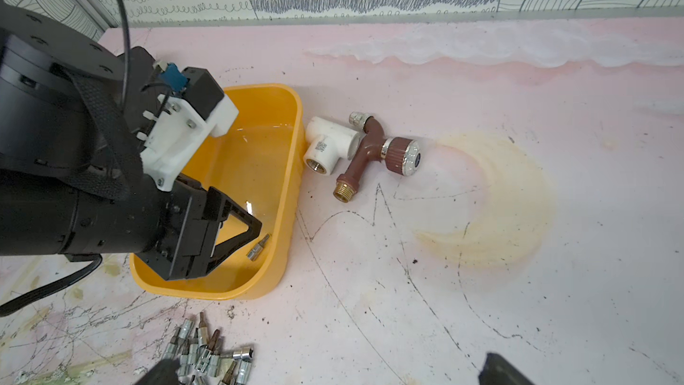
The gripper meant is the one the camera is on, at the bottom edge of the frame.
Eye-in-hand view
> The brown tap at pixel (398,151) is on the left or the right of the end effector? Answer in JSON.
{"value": "right"}
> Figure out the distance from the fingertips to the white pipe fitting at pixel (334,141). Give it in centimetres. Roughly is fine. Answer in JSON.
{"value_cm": 30}
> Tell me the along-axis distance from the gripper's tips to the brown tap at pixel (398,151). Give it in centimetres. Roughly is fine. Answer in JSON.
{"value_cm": 26}
